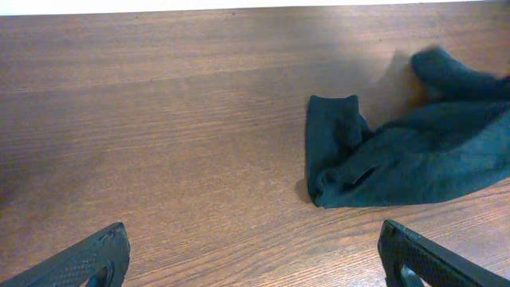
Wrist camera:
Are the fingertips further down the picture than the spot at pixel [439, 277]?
no

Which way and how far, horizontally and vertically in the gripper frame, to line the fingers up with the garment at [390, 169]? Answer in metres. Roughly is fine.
right 0.18; down 0.10

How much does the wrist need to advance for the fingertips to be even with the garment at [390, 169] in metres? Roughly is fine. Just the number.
0.21

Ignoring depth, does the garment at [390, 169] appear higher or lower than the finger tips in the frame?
higher

